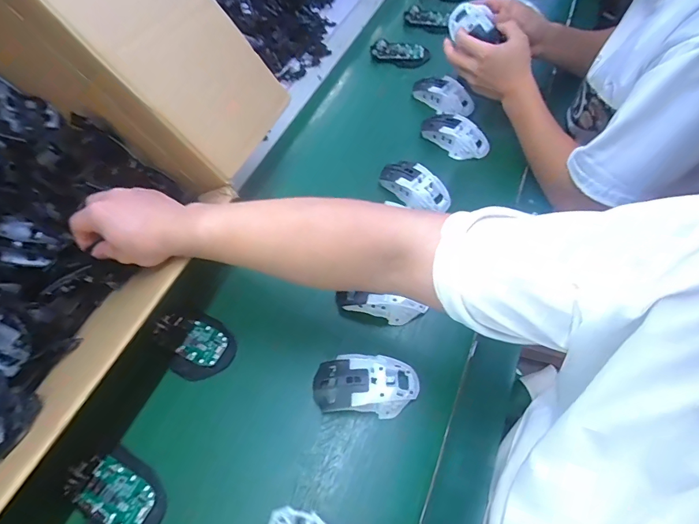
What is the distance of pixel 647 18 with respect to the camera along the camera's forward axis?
19.76 inches

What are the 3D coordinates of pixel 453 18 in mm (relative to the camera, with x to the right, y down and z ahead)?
(171, -398, 659)

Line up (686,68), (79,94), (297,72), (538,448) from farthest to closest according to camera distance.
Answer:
1. (297,72)
2. (79,94)
3. (686,68)
4. (538,448)

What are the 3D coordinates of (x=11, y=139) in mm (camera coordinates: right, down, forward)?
(-379, -138, 452)

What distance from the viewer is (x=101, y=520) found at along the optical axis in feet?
1.307

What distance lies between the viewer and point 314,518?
0.372 m

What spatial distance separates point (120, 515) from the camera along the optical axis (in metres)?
0.401

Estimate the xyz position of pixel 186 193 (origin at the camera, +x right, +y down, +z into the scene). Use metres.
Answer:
(-0.210, -0.089, 0.520)

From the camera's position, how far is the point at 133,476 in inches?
16.56

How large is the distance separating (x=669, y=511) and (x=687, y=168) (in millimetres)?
408

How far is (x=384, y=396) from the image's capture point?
0.433 metres

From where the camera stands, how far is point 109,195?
41.2 cm

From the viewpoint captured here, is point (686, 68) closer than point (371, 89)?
Yes

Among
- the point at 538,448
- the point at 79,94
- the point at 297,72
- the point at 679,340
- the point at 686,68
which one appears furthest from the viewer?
the point at 297,72

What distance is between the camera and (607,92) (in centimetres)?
53.8

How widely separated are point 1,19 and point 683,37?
0.690 meters

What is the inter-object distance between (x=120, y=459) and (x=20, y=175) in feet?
1.112

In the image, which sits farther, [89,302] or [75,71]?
[89,302]

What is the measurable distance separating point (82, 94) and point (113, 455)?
0.396 metres

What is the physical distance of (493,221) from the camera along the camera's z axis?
330 millimetres

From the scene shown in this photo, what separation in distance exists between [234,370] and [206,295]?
115 mm

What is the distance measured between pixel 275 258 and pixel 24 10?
1.066ft

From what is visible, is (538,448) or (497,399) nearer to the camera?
(538,448)
